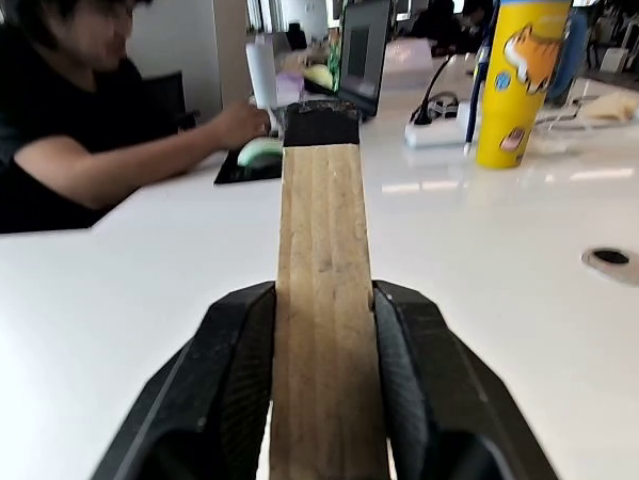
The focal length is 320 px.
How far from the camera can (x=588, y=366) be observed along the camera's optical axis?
20.4 centimetres

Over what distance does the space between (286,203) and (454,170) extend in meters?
0.478

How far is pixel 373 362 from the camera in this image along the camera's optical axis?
0.078m

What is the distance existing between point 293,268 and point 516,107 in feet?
1.656

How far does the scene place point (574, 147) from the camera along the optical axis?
1.833 ft

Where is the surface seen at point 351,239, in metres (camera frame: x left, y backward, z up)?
(-0.010, -0.101, 0.000)

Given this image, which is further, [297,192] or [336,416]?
[297,192]

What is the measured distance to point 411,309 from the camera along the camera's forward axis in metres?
0.070

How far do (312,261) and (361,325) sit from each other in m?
0.026

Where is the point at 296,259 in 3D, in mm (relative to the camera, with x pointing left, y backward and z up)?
(7, -100, -6)

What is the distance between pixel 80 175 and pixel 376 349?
0.634m

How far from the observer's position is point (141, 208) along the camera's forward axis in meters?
0.522

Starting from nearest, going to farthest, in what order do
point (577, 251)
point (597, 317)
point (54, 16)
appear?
1. point (597, 317)
2. point (577, 251)
3. point (54, 16)

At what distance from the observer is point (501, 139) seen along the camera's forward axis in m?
0.496

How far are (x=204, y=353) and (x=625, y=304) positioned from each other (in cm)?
32.4

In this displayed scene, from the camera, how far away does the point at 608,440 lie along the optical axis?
0.164m

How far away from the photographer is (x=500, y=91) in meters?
0.469

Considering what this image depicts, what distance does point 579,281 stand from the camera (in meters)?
0.277

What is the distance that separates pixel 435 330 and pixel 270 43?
1.202m

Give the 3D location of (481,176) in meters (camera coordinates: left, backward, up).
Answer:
(-0.242, -0.492, 0.093)

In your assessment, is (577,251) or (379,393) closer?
(379,393)

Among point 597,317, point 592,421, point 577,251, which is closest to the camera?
point 592,421
